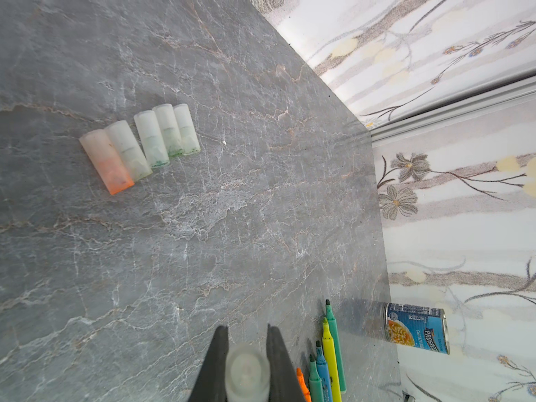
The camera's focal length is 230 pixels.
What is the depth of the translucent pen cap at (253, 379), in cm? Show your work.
Physical size ~ 1.3 cm
Edges: (225, 379), (270, 379)
Apparent size = 270 - 225 = 45 px
Depth = focal length * physical size / apparent size = 230 * 1.3 / 45 = 6.6 cm
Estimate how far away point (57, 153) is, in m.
0.133
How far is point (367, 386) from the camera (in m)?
0.427
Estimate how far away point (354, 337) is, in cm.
41.2
